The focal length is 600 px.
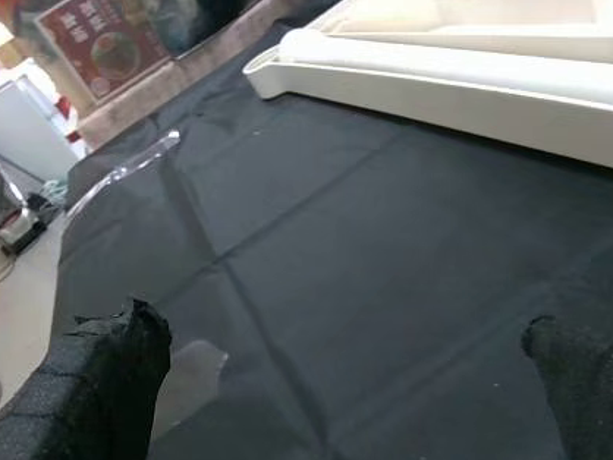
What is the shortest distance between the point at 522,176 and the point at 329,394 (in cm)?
15.3

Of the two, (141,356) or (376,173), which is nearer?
(141,356)

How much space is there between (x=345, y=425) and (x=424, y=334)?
5.2 centimetres

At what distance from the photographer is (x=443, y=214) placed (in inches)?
12.57

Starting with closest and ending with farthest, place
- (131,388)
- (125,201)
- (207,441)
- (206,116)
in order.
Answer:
(131,388) → (207,441) → (125,201) → (206,116)

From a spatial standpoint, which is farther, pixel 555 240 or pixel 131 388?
pixel 555 240

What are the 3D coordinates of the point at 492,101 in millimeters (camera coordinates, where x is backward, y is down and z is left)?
(-340, -73, -106)

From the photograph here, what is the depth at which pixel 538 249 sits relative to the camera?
26.0cm

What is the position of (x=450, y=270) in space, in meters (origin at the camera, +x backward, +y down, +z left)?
(-0.280, 0.019, -0.068)

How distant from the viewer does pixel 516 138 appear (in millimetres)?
332

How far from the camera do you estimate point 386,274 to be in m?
0.303

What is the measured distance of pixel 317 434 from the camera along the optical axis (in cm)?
24.0

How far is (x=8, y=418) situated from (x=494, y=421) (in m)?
0.173

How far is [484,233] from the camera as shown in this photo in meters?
0.289

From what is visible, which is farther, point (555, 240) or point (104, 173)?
point (104, 173)

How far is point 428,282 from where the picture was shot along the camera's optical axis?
0.282 meters

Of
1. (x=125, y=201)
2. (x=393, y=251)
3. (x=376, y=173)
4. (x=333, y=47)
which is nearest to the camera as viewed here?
(x=393, y=251)

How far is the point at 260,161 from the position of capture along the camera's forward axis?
515mm

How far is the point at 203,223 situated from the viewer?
474mm

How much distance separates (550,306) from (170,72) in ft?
3.549

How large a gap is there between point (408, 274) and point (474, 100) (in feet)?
0.411

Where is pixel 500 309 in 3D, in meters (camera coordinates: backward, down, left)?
(-0.244, 0.033, -0.080)

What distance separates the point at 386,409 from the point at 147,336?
0.157 meters
